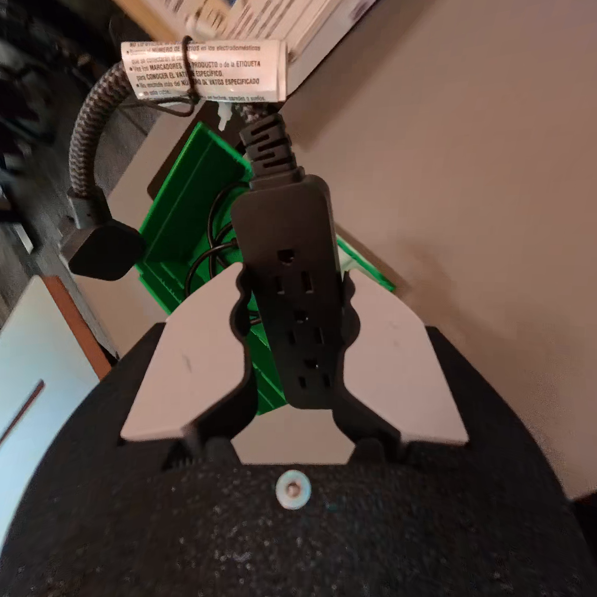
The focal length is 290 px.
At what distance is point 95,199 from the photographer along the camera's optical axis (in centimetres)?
12.8

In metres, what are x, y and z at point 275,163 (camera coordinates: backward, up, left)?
(-0.109, 0.052, 0.009)

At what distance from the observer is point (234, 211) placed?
0.11 meters

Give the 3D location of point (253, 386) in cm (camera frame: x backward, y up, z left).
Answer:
(-7.8, -2.3, 1.2)

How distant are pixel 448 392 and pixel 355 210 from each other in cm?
33.2

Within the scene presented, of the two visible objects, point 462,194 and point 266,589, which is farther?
point 462,194

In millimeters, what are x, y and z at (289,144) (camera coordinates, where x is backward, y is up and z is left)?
(-107, 58, 3)

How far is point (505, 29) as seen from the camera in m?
0.30

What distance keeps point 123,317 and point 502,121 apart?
65.2 cm

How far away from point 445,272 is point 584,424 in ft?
0.67

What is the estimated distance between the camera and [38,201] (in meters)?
1.79

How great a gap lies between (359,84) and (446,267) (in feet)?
0.83

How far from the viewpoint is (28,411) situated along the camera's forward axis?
0.62 metres

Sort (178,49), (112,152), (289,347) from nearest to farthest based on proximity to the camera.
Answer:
1. (178,49)
2. (289,347)
3. (112,152)

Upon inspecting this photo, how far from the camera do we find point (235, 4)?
24.8 centimetres

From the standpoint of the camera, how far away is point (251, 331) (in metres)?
0.44

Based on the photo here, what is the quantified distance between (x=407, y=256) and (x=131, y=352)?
1.092 ft

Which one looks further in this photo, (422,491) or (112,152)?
(112,152)

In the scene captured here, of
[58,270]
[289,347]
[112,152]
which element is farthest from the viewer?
[58,270]

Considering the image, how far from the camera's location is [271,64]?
3.49 inches

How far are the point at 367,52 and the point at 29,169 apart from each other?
2.37 metres

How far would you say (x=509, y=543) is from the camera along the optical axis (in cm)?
4.5

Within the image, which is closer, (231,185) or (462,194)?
(462,194)
